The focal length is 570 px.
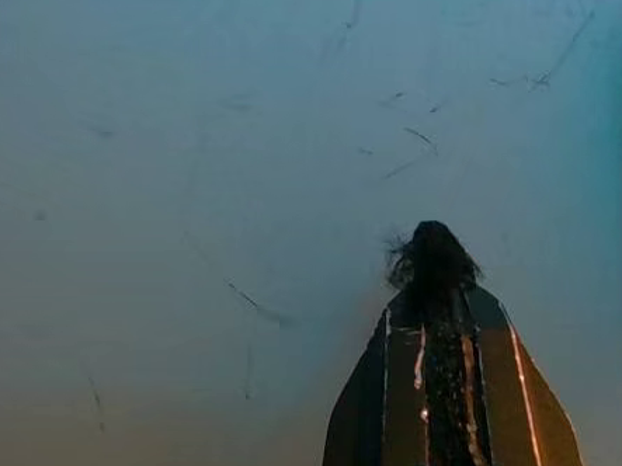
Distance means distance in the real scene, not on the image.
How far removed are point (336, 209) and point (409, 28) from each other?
43 millimetres

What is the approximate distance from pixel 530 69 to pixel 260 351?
0.09 m

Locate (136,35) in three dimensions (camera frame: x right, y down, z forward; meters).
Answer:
(-0.031, -0.035, 0.103)

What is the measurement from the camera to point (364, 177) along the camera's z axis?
12.2cm

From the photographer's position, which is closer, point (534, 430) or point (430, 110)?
point (534, 430)

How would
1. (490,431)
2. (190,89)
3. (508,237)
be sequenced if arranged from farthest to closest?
(508,237) → (190,89) → (490,431)

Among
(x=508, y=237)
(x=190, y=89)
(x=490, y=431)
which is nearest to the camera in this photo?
(x=490, y=431)

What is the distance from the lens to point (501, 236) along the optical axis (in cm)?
13.8

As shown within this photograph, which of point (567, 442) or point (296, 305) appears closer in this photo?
point (567, 442)

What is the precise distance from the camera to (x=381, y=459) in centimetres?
6.9

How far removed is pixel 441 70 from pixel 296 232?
0.162 ft

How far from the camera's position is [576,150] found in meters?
0.14

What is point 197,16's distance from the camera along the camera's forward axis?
0.10 m

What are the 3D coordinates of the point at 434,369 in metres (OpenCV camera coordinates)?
(0.017, 0.019, 0.079)

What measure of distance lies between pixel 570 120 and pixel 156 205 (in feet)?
0.34

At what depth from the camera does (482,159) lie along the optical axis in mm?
133

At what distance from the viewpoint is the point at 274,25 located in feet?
0.36

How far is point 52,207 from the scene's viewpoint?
0.10 meters

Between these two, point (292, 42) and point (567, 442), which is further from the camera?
point (292, 42)

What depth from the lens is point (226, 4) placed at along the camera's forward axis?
0.11 m

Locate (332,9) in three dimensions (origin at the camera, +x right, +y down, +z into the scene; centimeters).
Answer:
(0.4, -4.6, 11.4)
